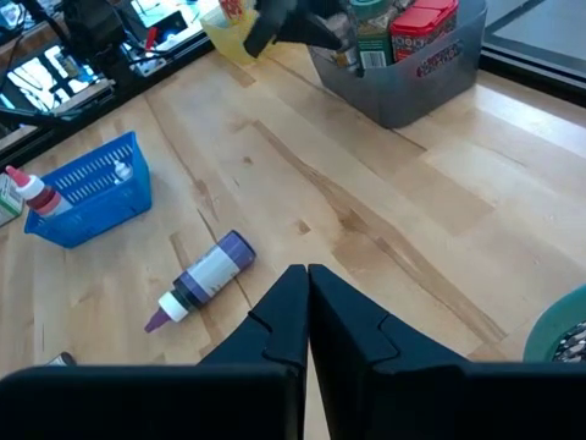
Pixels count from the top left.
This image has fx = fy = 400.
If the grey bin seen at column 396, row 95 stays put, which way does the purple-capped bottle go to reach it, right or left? right
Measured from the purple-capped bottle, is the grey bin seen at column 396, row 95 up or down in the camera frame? up
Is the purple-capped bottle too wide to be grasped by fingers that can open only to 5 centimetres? no
